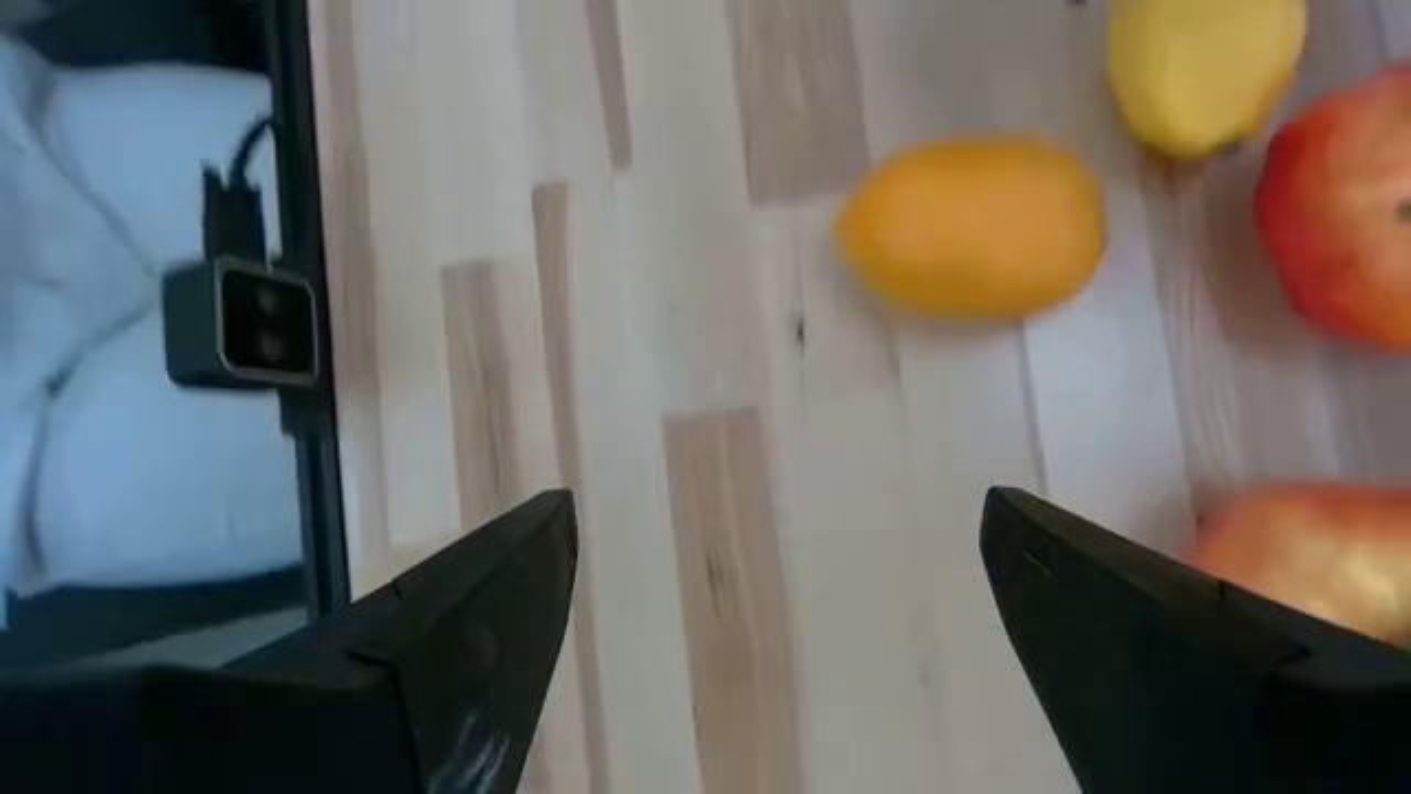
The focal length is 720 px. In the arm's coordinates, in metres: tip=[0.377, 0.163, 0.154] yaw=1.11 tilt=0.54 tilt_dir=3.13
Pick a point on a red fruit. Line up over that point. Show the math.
Red fruit: pixel (1334, 186)
Where the gripper would land: (848, 505)
Offset right in the image ≈ 0.133 m
Offset up in the image ≈ 0.086 m
Image right, in the arm's axes = (cos(yaw), sin(yaw)) = (cos(1.11), sin(1.11)) = (0.445, 0.896)
Image up, in the arm's axes = (-sin(yaw), cos(yaw)) = (-0.896, 0.445)
Move = offset right * image right + offset up * image up = 0.133 * (0.445, 0.896) + 0.086 * (-0.896, 0.445) = (-0.018, 0.157) m
New position = tip + move = (0.377, 0.163) + (-0.018, 0.157) = (0.359, 0.320) m
Length of the move = sqrt((-0.018)^2 + 0.157^2) = 0.158 m
Already lined up (within 0.02 m)? 0.158 >= 0.02, so no
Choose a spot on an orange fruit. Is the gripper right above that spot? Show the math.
Orange fruit: pixel (973, 223)
Where the gripper would land: (848, 505)
Offset right in the image ≈ 0.040 m
Offset up in the image ≈ 0.081 m
Image right, in the arm's axes = (cos(yaw), sin(yaw)) = (cos(1.11), sin(1.11)) = (0.445, 0.896)
Image up, in the arm's axes = (-sin(yaw), cos(yaw)) = (-0.896, 0.445)
Move = offset right * image right + offset up * image up = 0.040 * (0.445, 0.896) + 0.081 * (-0.896, 0.445) = (-0.055, 0.072) m
New position = tip + move = (0.377, 0.163) + (-0.055, 0.072) = (0.322, 0.235) m
Length of the move = sqrt((-0.055)^2 + 0.072^2) = 0.091 m
Lined up (within 0.02 m)? 0.091 >= 0.02, so no
